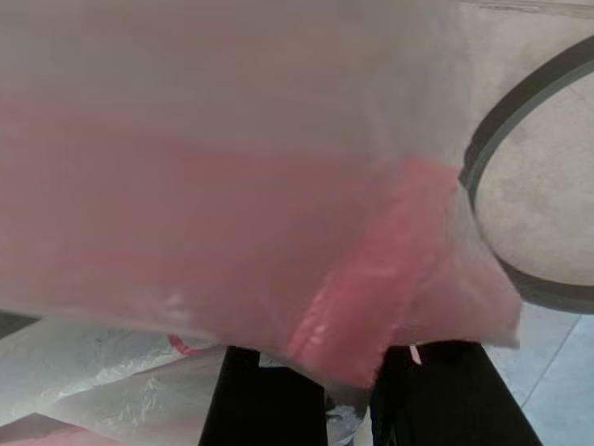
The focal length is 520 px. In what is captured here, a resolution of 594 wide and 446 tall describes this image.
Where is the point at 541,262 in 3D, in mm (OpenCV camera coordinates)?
(205, 33, 443)

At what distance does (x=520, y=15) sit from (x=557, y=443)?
1.777ft

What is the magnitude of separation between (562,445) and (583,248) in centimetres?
34.9

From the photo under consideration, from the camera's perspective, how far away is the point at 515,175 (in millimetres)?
389

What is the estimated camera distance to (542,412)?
0.600m

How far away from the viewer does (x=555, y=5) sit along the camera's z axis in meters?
0.307

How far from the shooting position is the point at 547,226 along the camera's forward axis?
0.416 meters

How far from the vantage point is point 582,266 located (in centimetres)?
43.9

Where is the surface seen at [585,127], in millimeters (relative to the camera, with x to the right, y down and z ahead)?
(194, -65, 355)

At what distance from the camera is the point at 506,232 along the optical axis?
426mm

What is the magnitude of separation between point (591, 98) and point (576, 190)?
0.076 meters

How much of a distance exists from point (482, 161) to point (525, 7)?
0.107 metres

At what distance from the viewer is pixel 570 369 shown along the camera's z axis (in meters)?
0.539

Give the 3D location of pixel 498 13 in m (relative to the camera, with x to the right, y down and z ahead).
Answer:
(0.120, -0.125, 0.314)

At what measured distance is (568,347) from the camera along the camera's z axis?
0.515 m

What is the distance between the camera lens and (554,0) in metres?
0.305
